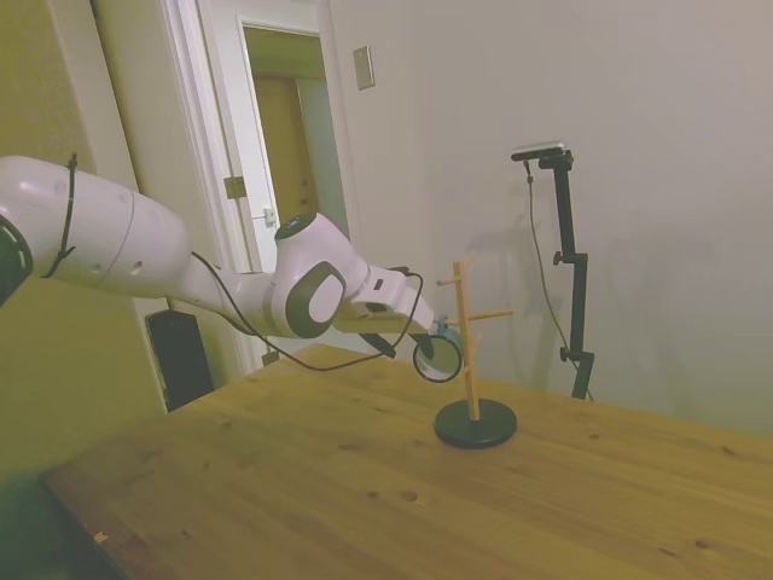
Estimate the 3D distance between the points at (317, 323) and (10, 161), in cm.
36.2
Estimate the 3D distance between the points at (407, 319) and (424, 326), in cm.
2.9
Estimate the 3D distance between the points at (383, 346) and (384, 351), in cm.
1.3
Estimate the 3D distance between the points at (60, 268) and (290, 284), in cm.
26.1
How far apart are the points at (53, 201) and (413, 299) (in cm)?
47.0
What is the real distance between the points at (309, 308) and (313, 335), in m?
0.044
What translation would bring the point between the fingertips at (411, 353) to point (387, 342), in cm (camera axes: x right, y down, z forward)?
-4.5, -1.9, 0.8
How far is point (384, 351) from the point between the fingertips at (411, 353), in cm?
5.0
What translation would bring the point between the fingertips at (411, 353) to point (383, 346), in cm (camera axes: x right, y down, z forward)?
-5.2, -1.4, -0.1
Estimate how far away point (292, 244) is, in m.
0.644
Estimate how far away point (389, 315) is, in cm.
76.0
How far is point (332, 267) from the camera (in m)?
0.659
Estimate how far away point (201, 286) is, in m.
0.634
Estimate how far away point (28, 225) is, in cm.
40.0
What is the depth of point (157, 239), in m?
0.473
